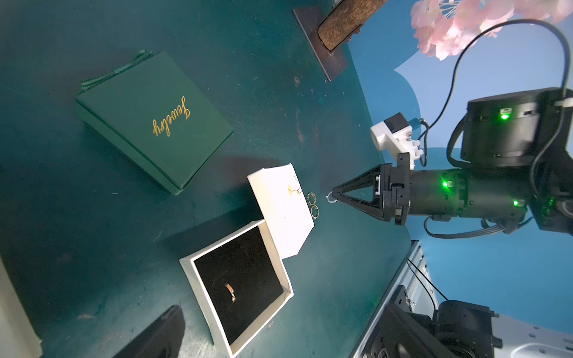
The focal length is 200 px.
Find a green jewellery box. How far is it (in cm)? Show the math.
Location: (144, 105)
Edge pixels: (120, 150), (185, 75)
Apparent size = √((185 − 120)² + (150 − 75)²) = 99 px
Physical size ≈ 8.1 cm
Distance = focal length × physical size ÷ apparent size = 200 × 8.1 ÷ 99 = 16.4 cm
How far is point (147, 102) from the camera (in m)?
0.154
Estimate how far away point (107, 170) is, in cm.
15.7
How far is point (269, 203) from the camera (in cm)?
21.0
